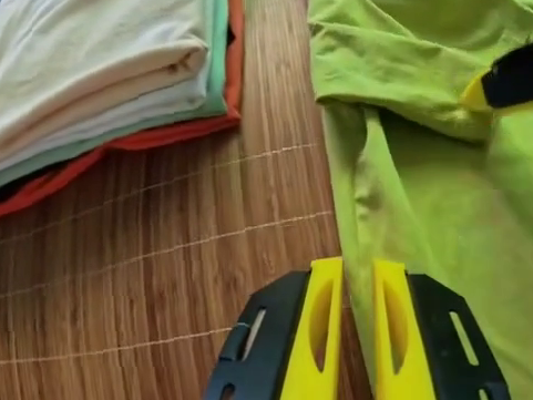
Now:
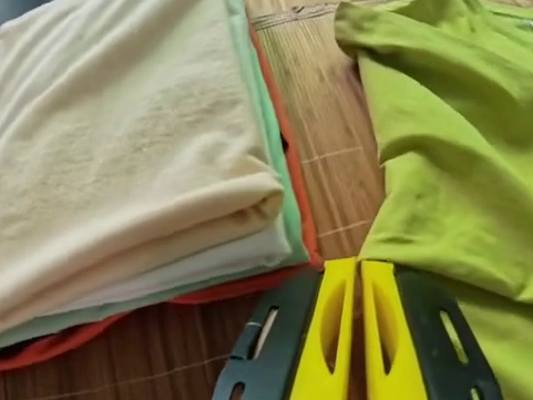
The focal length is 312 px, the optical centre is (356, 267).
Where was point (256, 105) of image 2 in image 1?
[208, 5]
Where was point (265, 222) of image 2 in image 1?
[189, 74]
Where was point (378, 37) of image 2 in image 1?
out of view
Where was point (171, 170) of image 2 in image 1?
[136, 44]
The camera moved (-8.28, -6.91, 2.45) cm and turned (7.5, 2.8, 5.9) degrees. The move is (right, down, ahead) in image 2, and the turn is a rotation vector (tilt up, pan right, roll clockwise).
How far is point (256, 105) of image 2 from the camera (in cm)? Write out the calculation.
In image 1: (208, 5)
Lens distortion: too large to triangulate
Depth by eye ≈ 16.7 cm
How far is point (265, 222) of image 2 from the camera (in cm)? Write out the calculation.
In image 1: (189, 74)
Lens distortion: too large to triangulate
Depth by eye ≈ 14.5 cm
